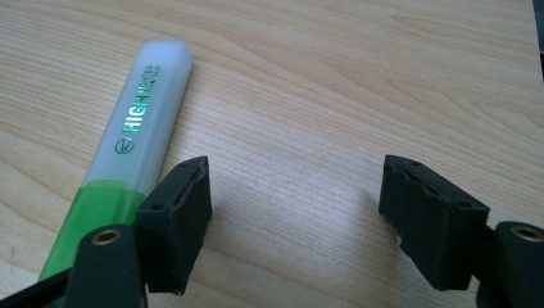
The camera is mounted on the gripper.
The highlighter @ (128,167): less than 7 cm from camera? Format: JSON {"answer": false}
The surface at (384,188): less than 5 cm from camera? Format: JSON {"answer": false}
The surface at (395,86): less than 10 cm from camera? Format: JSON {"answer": false}
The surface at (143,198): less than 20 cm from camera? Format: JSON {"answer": true}
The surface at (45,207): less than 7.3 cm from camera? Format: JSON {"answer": false}
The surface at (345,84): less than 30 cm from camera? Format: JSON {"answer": true}
